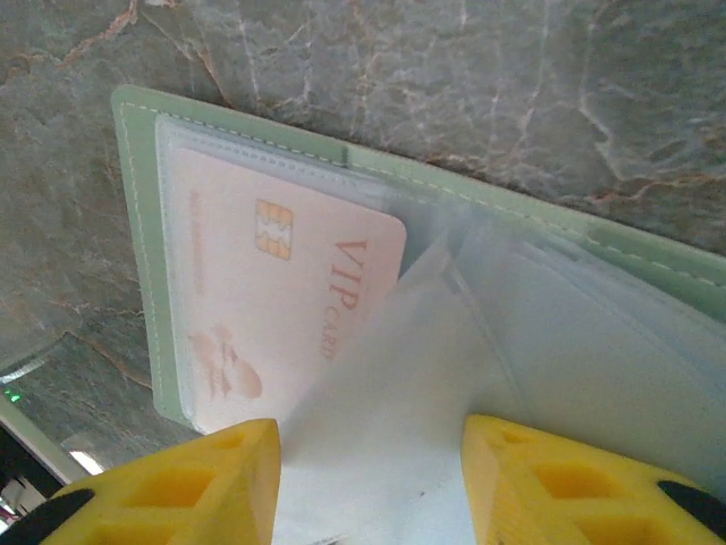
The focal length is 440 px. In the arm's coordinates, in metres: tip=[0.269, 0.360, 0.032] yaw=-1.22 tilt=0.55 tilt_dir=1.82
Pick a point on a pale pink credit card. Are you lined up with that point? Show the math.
Pale pink credit card: pixel (280, 266)
Spot straight below the gripper: (387, 414)
Offset right in the picture ≈ -0.024 m
Offset up in the picture ≈ 0.032 m
Picture right, in the arm's axes = (cos(yaw), sin(yaw)) = (cos(-1.22), sin(-1.22)) = (0.344, -0.939)
Picture up, in the arm's axes = (-sin(yaw), cos(yaw)) = (0.939, 0.344)
Move = offset right × picture right + offset up × picture up = -0.024 × (0.344, -0.939) + 0.032 × (0.939, 0.344) = (0.022, 0.034) m
Goal = tip + move = (0.269, 0.360) + (0.022, 0.034) = (0.291, 0.394) m
Distance to move = √(0.022² + 0.034²) = 0.040 m
Lined up (within 0.02 m)? 0.040 ≥ 0.02, so no
